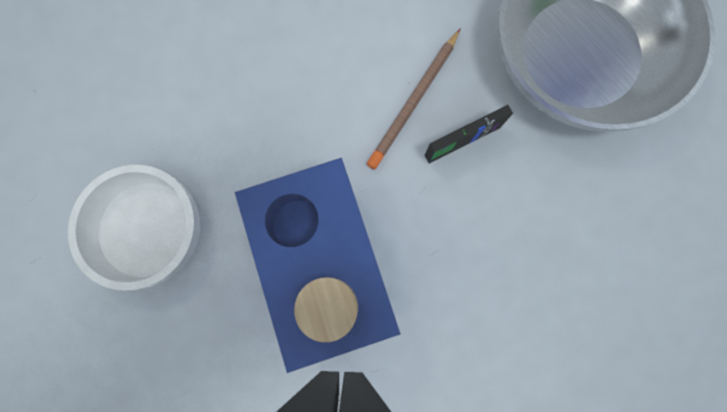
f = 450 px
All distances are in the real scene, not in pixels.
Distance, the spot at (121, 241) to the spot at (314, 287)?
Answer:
6 in
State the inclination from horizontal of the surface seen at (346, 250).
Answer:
0 degrees
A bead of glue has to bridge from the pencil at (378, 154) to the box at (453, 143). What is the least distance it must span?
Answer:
1 in
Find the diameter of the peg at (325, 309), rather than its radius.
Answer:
1 in
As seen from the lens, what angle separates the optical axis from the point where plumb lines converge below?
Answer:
9 degrees
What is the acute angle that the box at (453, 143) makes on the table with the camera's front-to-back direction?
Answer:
68 degrees
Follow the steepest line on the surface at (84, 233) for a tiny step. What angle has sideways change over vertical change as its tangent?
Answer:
6 degrees
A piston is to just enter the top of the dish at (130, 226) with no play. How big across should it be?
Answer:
3 in
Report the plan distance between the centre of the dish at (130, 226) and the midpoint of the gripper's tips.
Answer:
6 in
